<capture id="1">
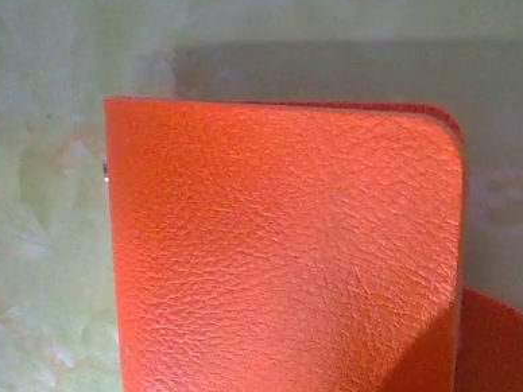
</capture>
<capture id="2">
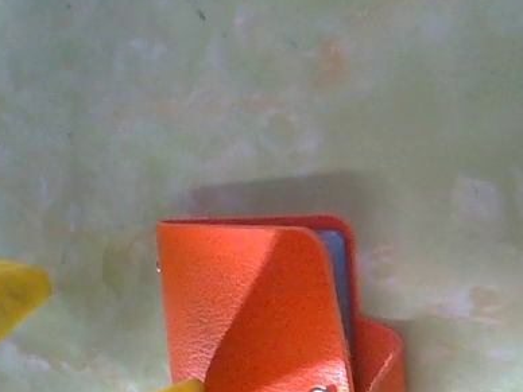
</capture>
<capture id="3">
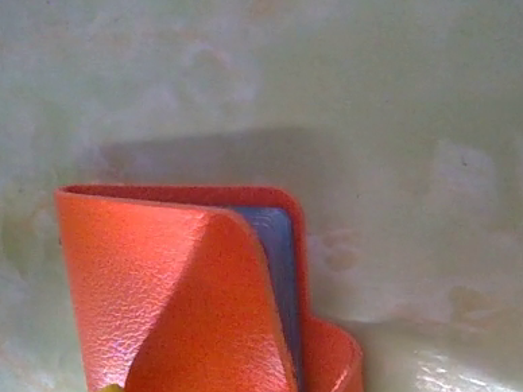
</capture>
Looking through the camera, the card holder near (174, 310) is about 11.7 cm away.
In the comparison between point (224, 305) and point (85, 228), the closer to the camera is point (224, 305).
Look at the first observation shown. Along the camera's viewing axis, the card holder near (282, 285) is 8.7 cm out.
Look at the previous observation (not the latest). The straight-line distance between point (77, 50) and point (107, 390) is 13.6 cm.
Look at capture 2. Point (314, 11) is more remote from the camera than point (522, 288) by 3.0 cm.
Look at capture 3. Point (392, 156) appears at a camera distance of 10.4 cm.
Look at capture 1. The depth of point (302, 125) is 7.9 cm.
